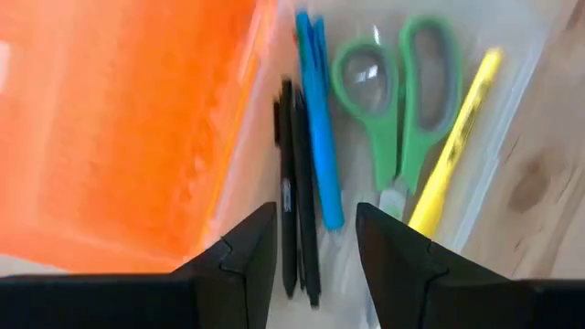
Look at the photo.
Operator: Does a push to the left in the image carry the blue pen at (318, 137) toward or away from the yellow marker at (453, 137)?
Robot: Away from.
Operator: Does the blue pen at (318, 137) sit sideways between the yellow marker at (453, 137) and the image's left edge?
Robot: Yes.
